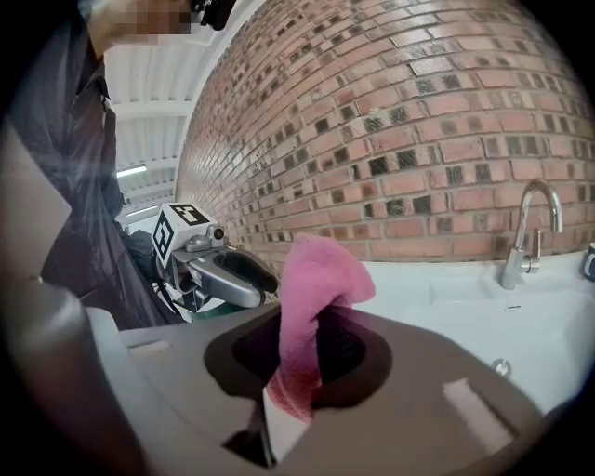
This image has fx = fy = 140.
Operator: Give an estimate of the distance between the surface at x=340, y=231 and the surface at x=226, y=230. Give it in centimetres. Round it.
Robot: 104 cm
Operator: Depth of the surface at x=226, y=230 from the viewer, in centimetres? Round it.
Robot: 115 cm
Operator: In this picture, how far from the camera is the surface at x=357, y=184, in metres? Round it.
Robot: 0.39 m
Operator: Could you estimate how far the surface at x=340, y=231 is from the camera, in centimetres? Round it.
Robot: 48 cm
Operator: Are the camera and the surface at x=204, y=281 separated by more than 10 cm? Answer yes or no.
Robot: yes
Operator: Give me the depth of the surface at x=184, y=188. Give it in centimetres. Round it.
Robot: 208 cm
